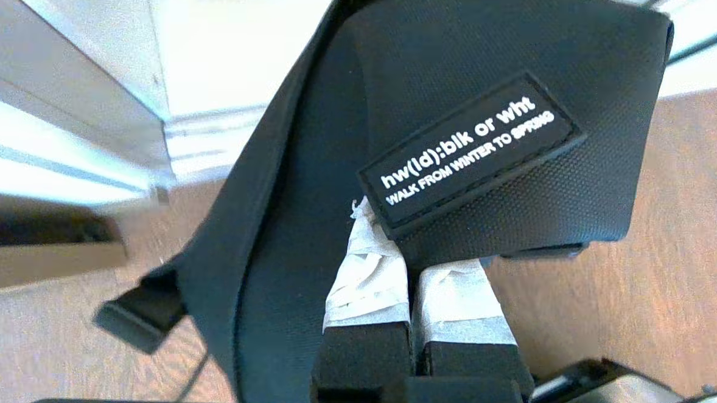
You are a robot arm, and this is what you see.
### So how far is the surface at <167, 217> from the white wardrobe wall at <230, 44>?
338 mm

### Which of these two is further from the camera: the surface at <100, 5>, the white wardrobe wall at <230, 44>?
the white wardrobe wall at <230, 44>

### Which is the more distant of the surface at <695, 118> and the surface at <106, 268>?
the surface at <695, 118>

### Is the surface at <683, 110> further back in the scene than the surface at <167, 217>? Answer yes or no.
yes

